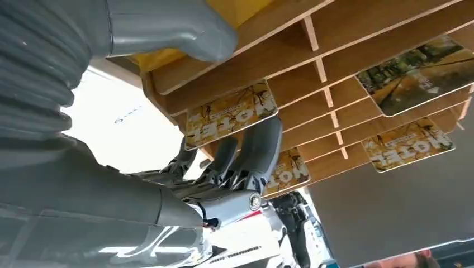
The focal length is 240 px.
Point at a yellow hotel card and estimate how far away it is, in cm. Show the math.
Position in the image: (231, 113)
Edges: (184, 133), (272, 95)
Size in the image = sqrt((272 - 184)**2 + (133 - 95)**2) = 96 px
True size ~ 5.7 cm
Distance = focal length * true size / size in the image = 240 * 5.7 / 96 = 14.2 cm
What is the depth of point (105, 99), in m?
0.212
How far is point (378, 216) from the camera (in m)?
0.296
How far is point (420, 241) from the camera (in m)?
0.266
